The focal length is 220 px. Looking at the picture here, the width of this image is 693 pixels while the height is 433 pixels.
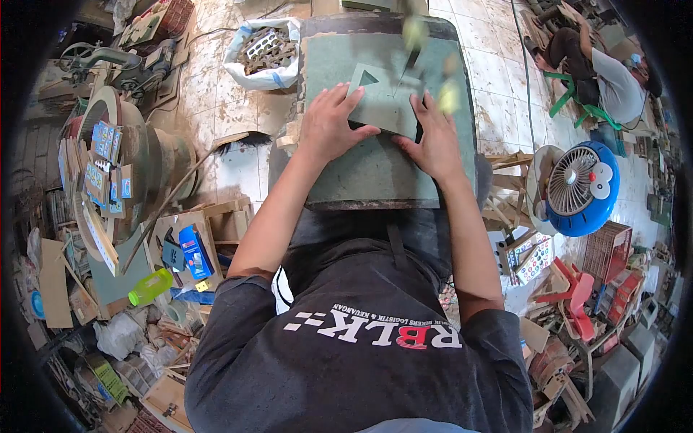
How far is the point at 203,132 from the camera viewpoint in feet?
3.424

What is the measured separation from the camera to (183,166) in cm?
95.5

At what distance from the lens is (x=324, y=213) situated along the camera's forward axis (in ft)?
1.572

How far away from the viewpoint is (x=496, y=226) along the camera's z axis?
38.35 inches

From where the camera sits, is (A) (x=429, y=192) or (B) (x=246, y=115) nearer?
(A) (x=429, y=192)

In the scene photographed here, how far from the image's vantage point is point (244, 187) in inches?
43.56

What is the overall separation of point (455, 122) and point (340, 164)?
9.56 inches

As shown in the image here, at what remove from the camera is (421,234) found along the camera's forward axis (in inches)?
18.83

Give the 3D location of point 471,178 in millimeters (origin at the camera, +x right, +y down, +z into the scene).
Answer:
(247, -86, 400)

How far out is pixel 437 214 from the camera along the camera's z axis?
0.483 meters

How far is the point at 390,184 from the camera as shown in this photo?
41.2 centimetres

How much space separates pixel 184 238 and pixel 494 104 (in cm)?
162.1

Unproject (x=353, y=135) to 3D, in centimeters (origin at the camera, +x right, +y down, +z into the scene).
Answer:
(0.5, -14.5, 36.2)

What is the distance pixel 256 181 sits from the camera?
1.109m

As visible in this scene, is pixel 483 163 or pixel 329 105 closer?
pixel 329 105

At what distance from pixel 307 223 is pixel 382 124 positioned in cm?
26.2

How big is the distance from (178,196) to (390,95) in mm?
1311

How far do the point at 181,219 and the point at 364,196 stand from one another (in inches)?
27.04

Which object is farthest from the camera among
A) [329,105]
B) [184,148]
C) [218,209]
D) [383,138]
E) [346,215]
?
[184,148]

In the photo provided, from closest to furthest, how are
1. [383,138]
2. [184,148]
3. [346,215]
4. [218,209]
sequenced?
[383,138], [346,215], [218,209], [184,148]

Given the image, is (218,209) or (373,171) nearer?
(373,171)

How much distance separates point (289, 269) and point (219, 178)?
924mm

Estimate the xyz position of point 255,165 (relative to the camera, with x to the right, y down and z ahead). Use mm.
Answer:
(-502, -296, 1092)
